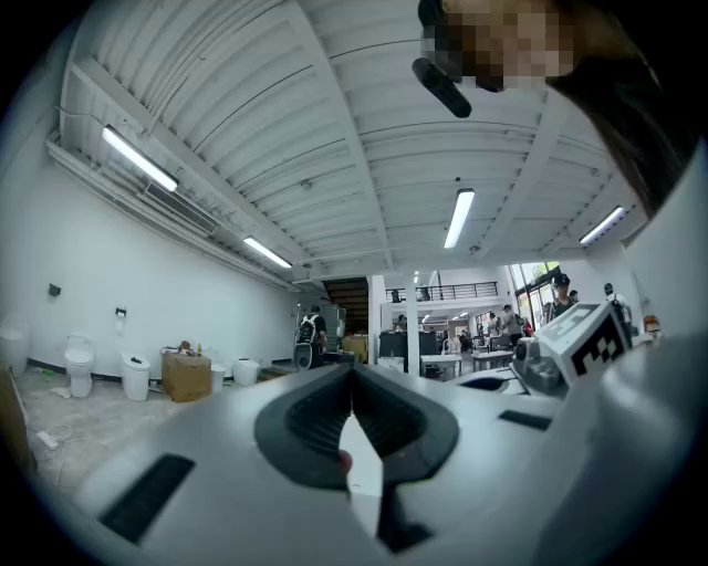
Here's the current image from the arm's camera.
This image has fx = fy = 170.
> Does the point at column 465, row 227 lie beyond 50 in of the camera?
Yes.
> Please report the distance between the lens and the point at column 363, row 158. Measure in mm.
1306 mm.
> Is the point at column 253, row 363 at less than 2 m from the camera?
No.
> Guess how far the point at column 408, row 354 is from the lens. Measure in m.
2.972 m.
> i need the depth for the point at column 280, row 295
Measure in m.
4.723 m.
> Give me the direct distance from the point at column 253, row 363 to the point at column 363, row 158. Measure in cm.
406.6 cm.
